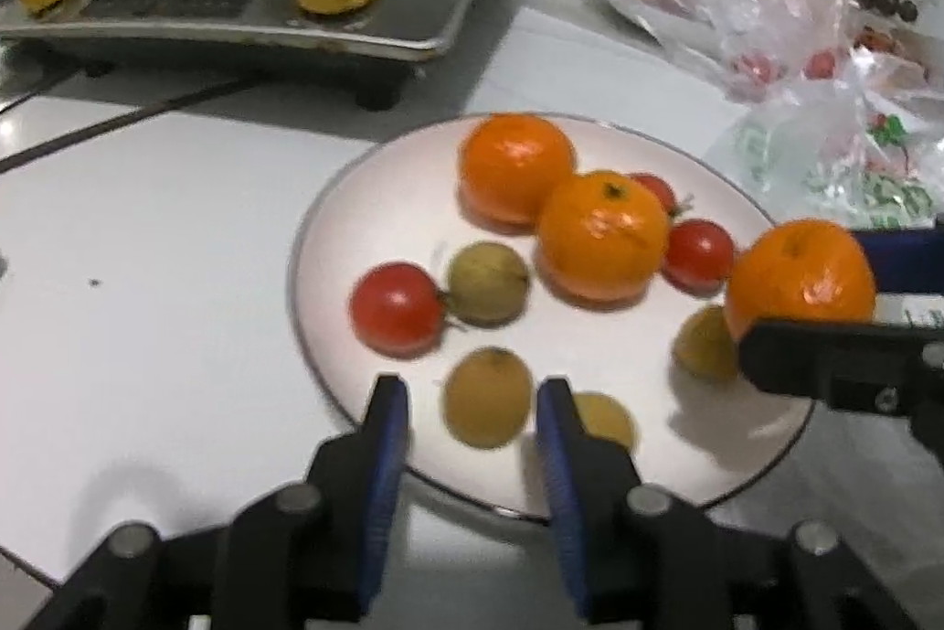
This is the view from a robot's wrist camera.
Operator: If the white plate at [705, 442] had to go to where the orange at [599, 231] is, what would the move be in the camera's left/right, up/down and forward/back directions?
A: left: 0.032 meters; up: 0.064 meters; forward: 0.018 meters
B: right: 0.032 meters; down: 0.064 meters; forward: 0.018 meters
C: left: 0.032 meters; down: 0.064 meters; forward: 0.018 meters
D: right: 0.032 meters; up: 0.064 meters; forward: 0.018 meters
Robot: A: left: 0.032 meters; up: 0.064 meters; forward: 0.018 meters
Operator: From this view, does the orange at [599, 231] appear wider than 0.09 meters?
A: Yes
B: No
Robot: B: No
